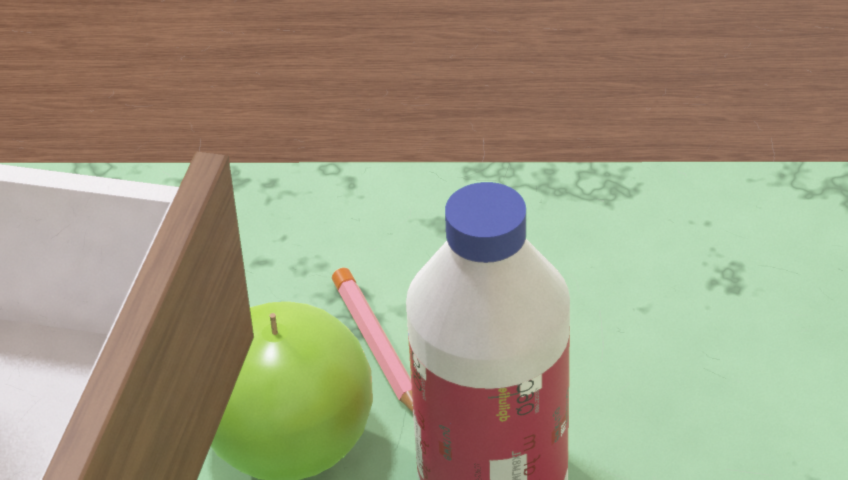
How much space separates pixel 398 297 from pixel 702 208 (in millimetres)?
155

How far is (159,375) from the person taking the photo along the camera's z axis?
25.90 inches

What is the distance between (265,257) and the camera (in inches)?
37.84

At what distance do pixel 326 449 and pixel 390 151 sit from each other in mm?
1611

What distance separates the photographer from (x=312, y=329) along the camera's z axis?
0.831 metres

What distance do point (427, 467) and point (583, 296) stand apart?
0.148 meters

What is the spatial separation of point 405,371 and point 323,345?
7.7cm

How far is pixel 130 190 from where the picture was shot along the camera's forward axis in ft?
2.347

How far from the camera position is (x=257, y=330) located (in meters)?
0.829

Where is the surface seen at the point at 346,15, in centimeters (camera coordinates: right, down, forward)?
(-10.0, -29.0, 262.6)

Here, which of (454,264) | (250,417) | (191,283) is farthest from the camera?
(250,417)

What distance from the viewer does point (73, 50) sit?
259.5cm

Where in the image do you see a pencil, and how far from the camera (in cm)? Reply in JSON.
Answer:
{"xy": [374, 335], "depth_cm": 90.9}

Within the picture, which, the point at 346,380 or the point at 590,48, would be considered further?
the point at 590,48

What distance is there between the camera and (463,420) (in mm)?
784

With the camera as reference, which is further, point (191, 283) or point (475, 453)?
point (475, 453)

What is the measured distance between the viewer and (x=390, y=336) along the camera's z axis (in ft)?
3.019

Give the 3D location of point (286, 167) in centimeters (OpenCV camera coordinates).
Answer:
(-6.8, -3.6, 100.7)
